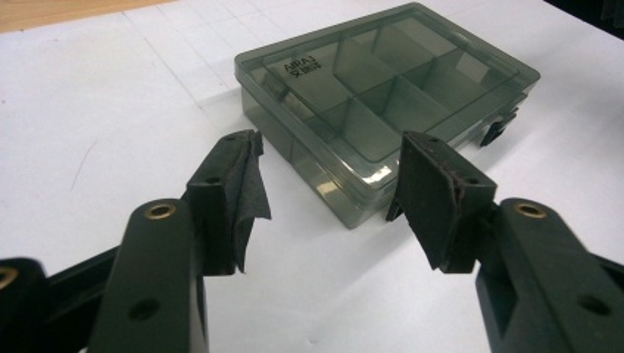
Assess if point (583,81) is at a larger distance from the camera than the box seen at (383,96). Yes
